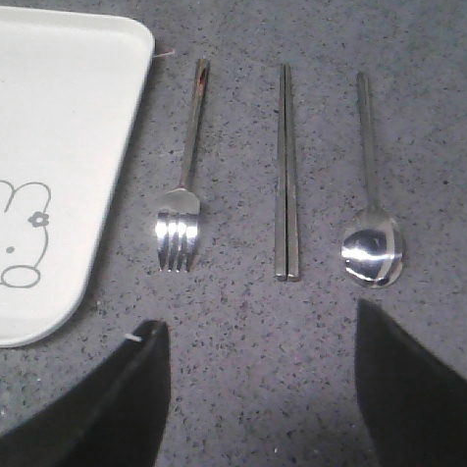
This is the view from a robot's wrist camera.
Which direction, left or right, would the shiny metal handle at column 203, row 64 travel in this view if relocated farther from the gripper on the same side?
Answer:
left
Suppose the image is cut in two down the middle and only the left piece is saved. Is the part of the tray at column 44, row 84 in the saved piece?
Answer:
yes
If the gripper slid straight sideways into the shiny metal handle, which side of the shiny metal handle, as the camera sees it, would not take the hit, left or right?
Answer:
left
